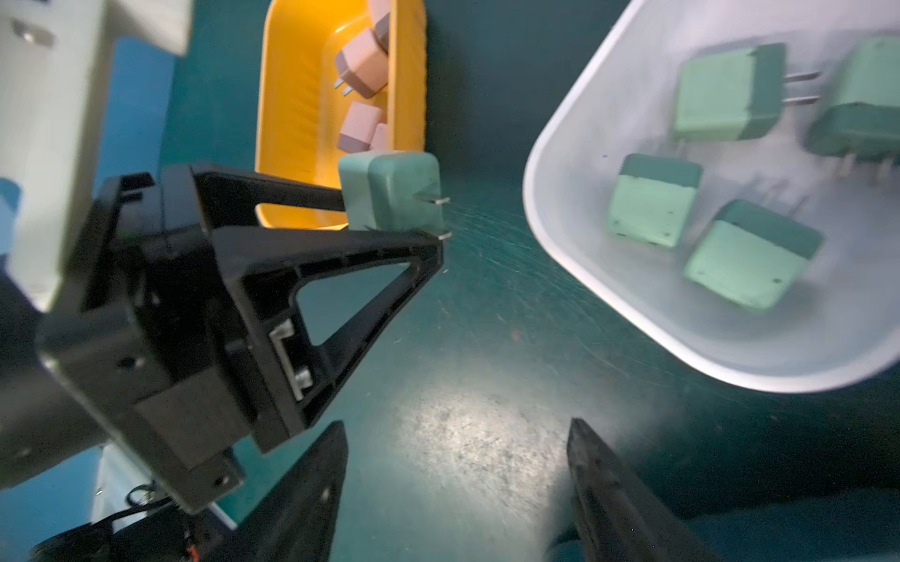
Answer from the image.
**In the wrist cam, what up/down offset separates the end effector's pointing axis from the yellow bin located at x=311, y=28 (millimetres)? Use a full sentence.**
To bring the jaws onto the yellow bin vertically in the wrist view, the gripper should travel 151 mm up.

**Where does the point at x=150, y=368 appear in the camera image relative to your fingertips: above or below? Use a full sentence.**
In the camera image, the point at x=150, y=368 is above the fingertips.

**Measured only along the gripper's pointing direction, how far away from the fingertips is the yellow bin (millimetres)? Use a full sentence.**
Counting only the direction the gripper points, the yellow bin is ahead of the jaw tips by 347 mm.

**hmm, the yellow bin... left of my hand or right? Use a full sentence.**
The side of the gripper that the yellow bin is on is the left.

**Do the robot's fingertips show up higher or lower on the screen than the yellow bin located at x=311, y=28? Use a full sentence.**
In the image, the robot's fingertips appear lower than the yellow bin located at x=311, y=28.

